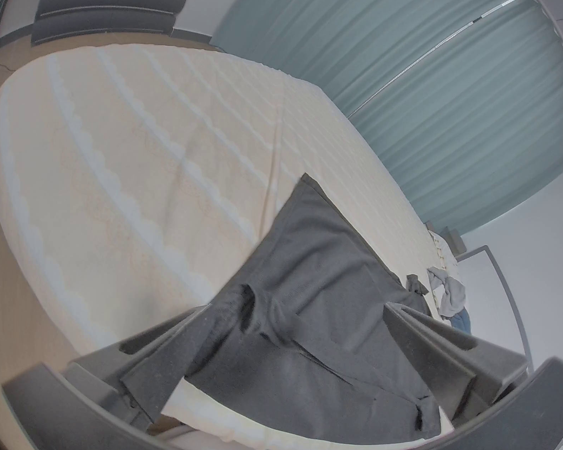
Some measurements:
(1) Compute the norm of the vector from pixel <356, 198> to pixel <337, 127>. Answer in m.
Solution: 0.480 metres
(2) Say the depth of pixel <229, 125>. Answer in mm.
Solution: The camera is 258 millimetres from pixel <229, 125>.
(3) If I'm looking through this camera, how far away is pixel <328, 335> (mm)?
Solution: 186 millimetres from the camera.
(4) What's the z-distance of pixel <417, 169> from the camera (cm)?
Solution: 130.4 centimetres or so.
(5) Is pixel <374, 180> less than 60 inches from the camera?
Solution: yes
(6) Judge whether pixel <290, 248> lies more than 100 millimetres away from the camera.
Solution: yes
